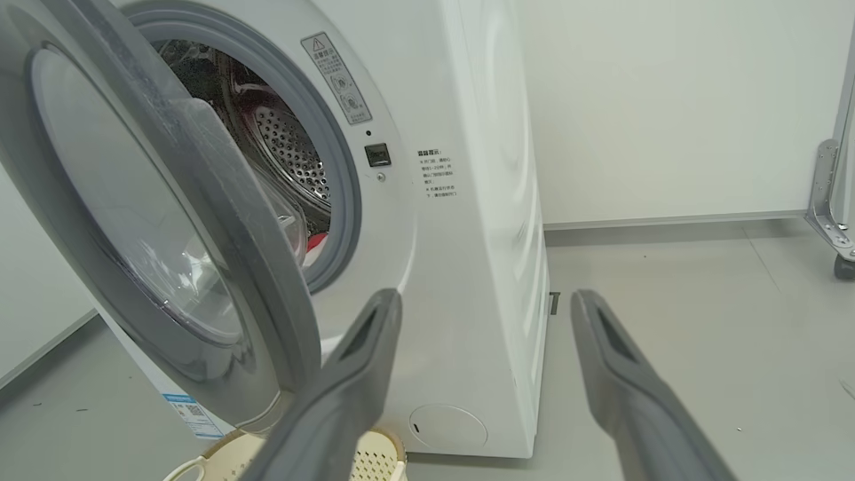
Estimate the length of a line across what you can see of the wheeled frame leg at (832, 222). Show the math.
Actual size ≈ 23.3 cm
Endpoints: (816, 159), (847, 278)
Size in the image = √((847 - 816)² + (278 - 159)²) = 123 px
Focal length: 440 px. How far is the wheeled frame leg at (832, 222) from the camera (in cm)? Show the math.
Depth = focal length × actual size / size in the image = 440 × 23.3 / 123 = 83.3 cm
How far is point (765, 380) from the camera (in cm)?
63.5
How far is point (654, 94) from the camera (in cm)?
81.1
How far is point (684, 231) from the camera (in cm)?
102.8
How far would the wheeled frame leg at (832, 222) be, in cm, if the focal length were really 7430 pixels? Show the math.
Depth = focal length × actual size / size in the image = 7430 × 23.3 / 123 = 1407.5 cm
